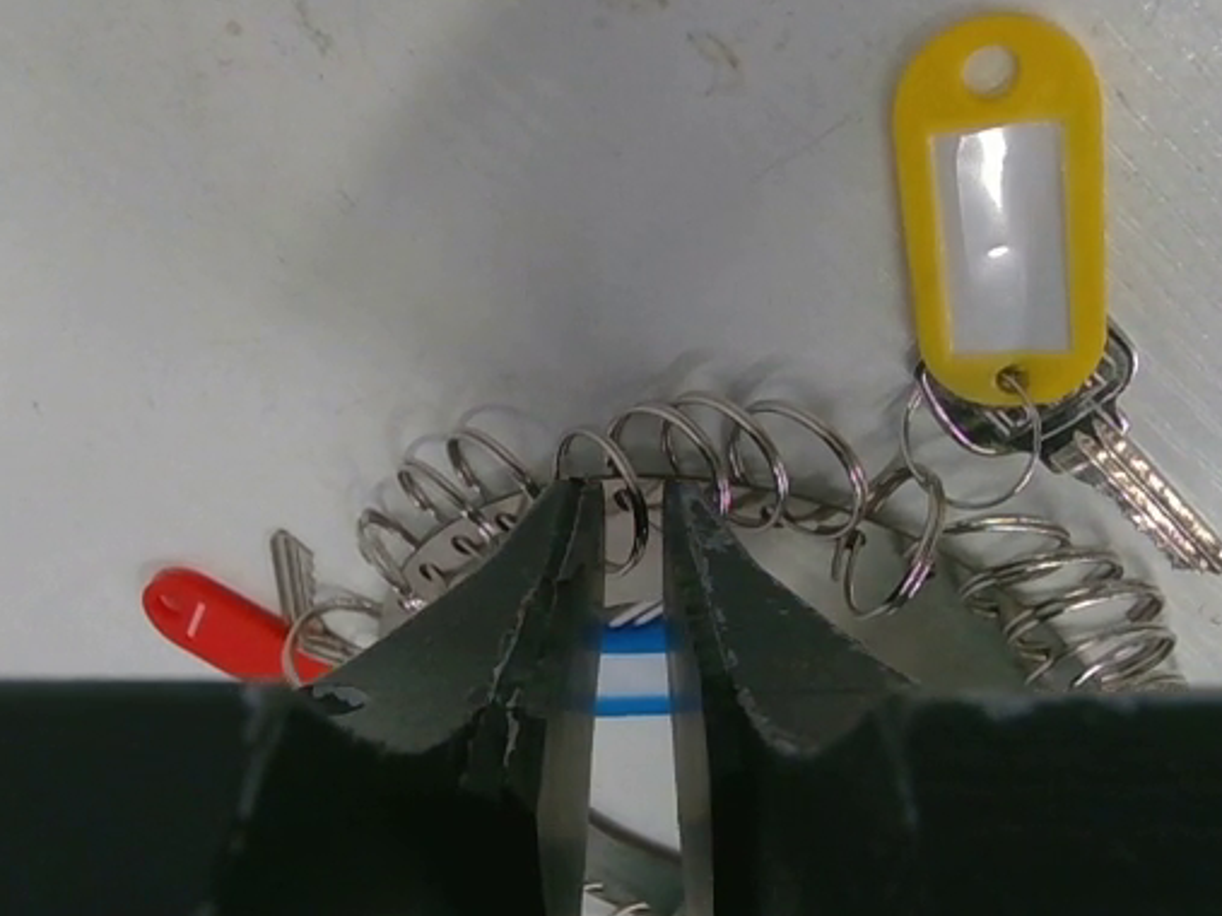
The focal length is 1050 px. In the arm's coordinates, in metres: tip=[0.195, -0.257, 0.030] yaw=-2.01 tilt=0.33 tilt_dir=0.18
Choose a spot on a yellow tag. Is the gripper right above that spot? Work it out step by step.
Yellow tag: pixel (999, 100)
Where the gripper would land: (645, 453)
Gap right in the picture ≈ 0.040 m
Gap up in the picture ≈ 0.060 m
Picture right, in the arm's axes = (cos(yaw), sin(yaw)) = (cos(-2.01), sin(-2.01)) = (-0.425, -0.905)
Picture up, in the arm's axes = (-sin(yaw), cos(yaw)) = (0.905, -0.425)
Move = gap right × picture right + gap up × picture up = 0.040 × (-0.425, -0.905) + 0.060 × (0.905, -0.425) = (0.037, -0.062) m
New position = tip + move = (0.195, -0.257) + (0.037, -0.062) = (0.232, -0.319) m
Distance to move = √(0.037² + (-0.062)²) = 0.072 m
Lined up (within 0.02 m)? 0.072 ≥ 0.02, so no
